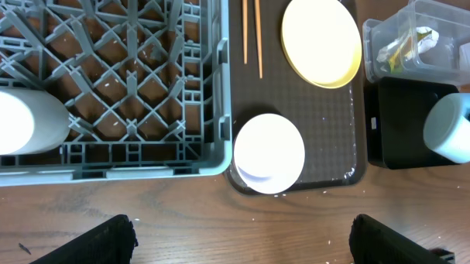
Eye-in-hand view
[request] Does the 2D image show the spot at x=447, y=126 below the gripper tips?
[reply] No.
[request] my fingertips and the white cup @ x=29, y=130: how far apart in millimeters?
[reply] 234 millimetres.
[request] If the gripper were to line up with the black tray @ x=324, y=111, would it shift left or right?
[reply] Right.
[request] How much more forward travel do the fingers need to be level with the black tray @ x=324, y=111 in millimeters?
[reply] 383 millimetres.
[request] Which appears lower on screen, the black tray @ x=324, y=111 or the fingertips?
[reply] The fingertips.
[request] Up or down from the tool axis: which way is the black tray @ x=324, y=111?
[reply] Down.
